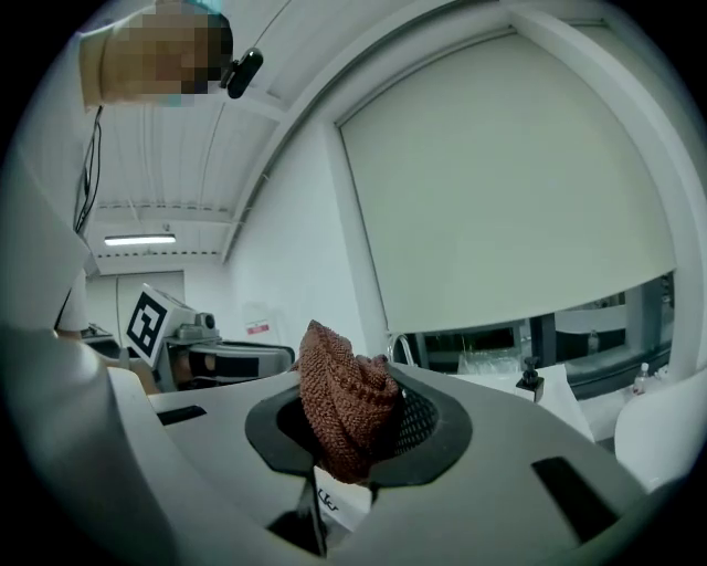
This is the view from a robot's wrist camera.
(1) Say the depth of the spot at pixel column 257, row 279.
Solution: 172.8 centimetres
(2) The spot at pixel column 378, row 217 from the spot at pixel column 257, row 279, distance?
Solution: 154.3 centimetres
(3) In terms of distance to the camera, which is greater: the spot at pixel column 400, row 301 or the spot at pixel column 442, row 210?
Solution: the spot at pixel column 400, row 301
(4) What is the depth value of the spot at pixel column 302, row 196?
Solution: 107.3 centimetres
